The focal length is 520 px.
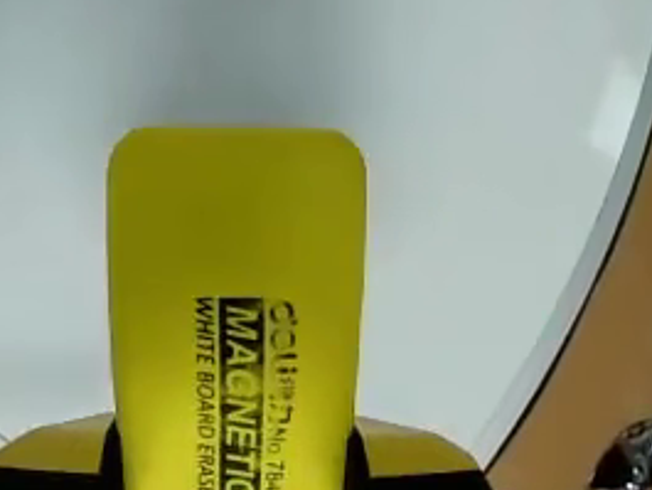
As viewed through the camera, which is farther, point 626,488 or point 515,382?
point 626,488

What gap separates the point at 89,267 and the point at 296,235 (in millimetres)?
159

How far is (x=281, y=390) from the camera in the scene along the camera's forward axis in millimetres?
94

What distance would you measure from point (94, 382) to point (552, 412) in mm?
256

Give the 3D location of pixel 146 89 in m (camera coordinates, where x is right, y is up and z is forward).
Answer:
(-0.081, 0.071, 0.218)

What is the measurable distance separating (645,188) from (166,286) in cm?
31.9

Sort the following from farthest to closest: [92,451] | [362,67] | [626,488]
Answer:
[626,488] > [362,67] > [92,451]

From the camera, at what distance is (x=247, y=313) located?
0.301ft

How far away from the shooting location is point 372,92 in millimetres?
243

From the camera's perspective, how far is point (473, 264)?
0.258m

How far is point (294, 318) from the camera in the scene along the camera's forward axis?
0.094 meters

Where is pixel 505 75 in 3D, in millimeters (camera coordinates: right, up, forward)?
(100, 89, 260)

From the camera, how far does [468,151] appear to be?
10.06 inches

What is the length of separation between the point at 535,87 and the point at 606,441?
23.2 cm

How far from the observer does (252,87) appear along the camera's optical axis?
22.9 cm

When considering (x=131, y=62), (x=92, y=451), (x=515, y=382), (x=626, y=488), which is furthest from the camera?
(x=626, y=488)

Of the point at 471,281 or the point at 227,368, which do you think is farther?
the point at 471,281

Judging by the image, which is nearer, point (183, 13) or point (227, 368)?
point (227, 368)

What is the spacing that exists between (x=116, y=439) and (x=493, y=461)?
0.248 m

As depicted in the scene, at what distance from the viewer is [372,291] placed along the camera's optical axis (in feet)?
0.808

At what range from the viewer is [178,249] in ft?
0.292

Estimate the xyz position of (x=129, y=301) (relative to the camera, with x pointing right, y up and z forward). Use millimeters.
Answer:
(-35, -11, 88)
